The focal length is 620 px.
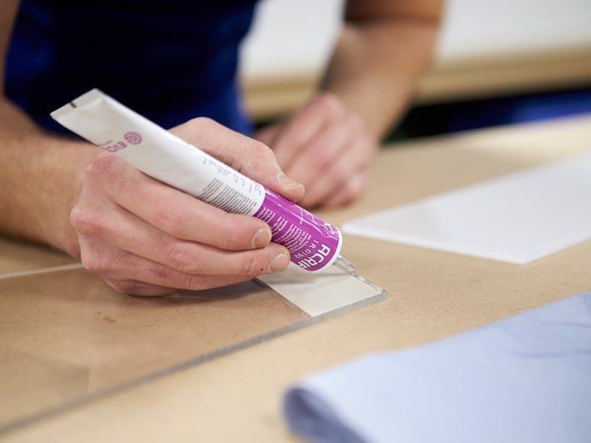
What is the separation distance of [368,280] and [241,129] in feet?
2.33

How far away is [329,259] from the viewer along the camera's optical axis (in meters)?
0.49

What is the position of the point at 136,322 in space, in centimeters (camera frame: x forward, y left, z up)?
(46, 12, -7)

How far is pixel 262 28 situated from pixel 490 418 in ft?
5.17

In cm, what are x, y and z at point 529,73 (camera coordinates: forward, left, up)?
(212, -80, 51)

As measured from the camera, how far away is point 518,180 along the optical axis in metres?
0.84

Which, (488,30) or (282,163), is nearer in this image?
(282,163)

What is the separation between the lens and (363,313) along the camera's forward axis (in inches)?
18.4

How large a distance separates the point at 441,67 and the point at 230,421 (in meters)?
1.82

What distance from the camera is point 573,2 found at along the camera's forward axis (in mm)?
2133

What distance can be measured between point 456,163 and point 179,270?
0.61 metres

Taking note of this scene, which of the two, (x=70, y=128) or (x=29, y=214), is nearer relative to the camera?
(x=70, y=128)

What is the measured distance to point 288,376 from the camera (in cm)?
39

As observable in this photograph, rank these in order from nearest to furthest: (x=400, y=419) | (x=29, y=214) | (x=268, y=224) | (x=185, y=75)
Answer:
(x=400, y=419), (x=268, y=224), (x=29, y=214), (x=185, y=75)

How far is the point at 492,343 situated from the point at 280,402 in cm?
13

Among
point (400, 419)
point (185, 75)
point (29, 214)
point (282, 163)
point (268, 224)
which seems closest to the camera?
point (400, 419)

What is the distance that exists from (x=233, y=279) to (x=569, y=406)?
25cm

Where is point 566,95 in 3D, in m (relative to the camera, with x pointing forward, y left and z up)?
(2.33, -1.02, 0.47)

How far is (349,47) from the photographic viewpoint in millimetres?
1084

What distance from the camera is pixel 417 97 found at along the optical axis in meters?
2.01

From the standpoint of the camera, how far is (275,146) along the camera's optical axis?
77 centimetres

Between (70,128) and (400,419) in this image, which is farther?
(70,128)

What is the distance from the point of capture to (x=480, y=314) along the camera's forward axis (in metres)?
0.46
